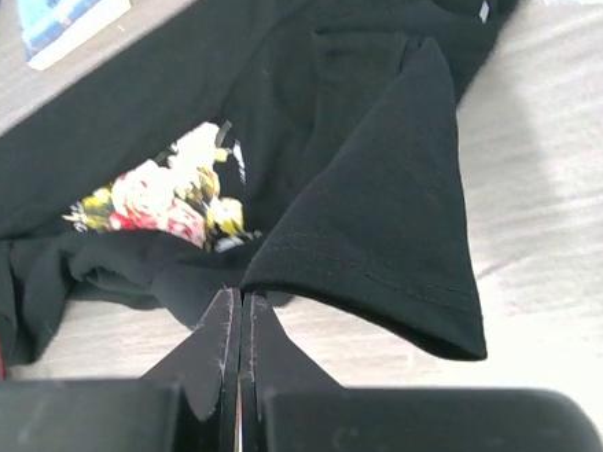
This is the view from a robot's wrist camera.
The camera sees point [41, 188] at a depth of 559 mm.
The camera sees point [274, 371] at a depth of 87 mm.
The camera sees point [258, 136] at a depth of 428 mm.
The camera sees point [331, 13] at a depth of 399 mm.
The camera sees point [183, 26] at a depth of 469 mm.
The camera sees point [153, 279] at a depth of 418 mm.
